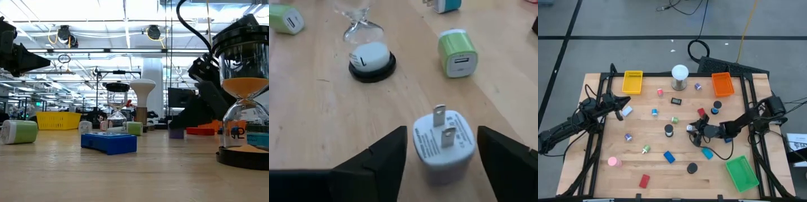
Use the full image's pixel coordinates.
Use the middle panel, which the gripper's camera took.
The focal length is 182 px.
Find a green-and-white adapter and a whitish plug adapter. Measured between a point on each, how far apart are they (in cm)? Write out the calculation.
Green-and-white adapter: pixel (457, 53), depth ≈ 14.9 cm
Whitish plug adapter: pixel (444, 139), depth ≈ 8.4 cm
Gap in the image plane ≈ 6.0 cm
Depth gap = 14.9 − 8.4 = 6.5 cm
Straight-line distance = √(gap in the image plane² + depth gap²) = √(6.0² + 6.5²) = 8.8 cm
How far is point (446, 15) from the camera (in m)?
0.250
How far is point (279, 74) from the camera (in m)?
0.183
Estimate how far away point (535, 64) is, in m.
0.177
